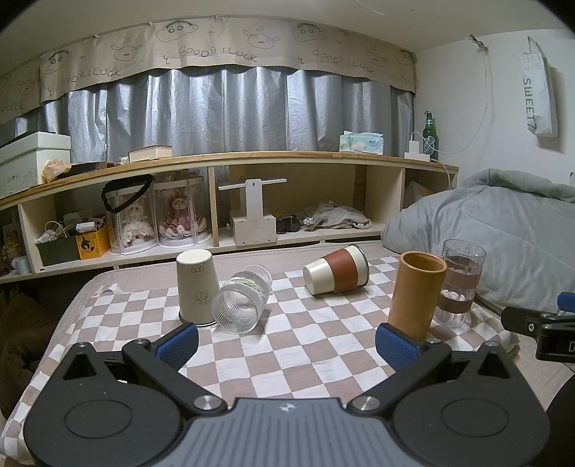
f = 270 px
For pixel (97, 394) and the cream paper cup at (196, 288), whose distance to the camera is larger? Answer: Looks like the cream paper cup at (196, 288).
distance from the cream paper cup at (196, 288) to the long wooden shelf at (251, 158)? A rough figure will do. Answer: About 0.48 meters.
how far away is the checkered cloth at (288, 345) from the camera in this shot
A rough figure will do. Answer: Its depth is about 0.35 meters.
